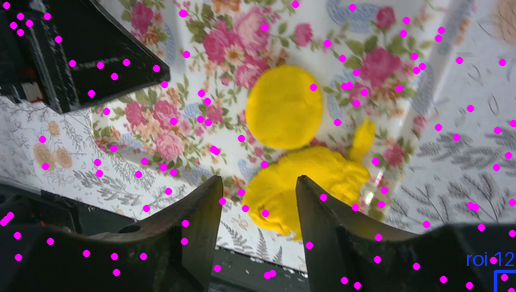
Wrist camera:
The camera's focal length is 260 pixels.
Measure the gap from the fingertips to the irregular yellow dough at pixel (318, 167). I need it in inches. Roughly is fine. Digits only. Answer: 3
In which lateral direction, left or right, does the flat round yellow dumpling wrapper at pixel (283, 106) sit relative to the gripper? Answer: right
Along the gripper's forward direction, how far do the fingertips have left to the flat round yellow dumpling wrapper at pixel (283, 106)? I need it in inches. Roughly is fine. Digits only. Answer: 3
